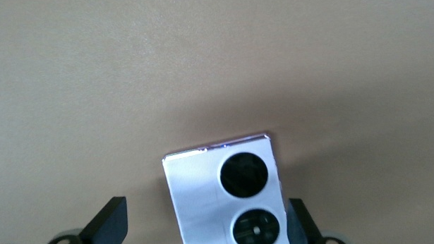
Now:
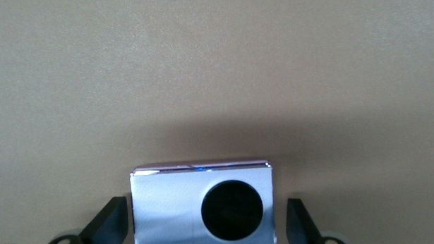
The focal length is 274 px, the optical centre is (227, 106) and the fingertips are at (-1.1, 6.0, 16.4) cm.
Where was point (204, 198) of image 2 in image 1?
[221, 170]
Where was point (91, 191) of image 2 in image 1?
[134, 178]
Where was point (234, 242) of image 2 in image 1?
[249, 199]
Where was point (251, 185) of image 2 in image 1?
[256, 154]
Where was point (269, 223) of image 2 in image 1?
[275, 181]
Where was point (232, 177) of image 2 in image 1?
[240, 150]
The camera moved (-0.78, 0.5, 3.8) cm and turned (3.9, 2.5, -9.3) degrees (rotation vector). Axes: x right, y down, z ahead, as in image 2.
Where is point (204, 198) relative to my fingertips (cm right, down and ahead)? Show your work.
Match in image 1: (221, 170)
Lens distortion: small, but the point shifts too little to triangulate reliably
Depth by eye ≈ 14.3 cm
Right of the camera = (x - centre x) * depth / focal length = (204 - 227) * 14.3 / 274 = -1.2 cm
Down from the camera = (y - centre y) * depth / focal length = (198 - 106) * 14.3 / 274 = 4.8 cm
From the fingertips = (right, down, depth) - fingertips = (-1.2, 4.8, 14.3) - (-1.1, 6.0, 16.4) = (-0.1, -1.2, -2.1) cm
If I closed now, would that point be between the fingertips? maybe
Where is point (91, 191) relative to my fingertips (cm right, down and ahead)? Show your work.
Match in image 1: (134, 178)
Lens distortion: small
Corrected for the turn = (134, 178) rotated by (-3.9, -2.5, 9.3) degrees = (106, 182)
Shift in x = 106 - 91 = 15 px
Pixels from centre = 106 - 227 = -121 px
Depth = (focal length * move right - pixels from centre * move ahead) / shift = (274 * (-0.78) - (-121) * 3.8) / 15 = (-213.72 - (-459.8)) / 15 = 246.08 / 15 = 16.4 cm
Right of the camera = (x - centre x) * depth / focal length = (91 - 227) * 16.4 / 274 = -8.1 cm
Down from the camera = (y - centre y) * depth / focal length = (191 - 106) * 16.4 / 274 = 5.1 cm
From the fingertips = (right, down, depth) - fingertips = (-8.1, 5.1, 16.4) - (-1.1, 6.0, 16.4) = (-7.0, -0.9, 0.0) cm
If I closed now, would that point be between the fingertips? no
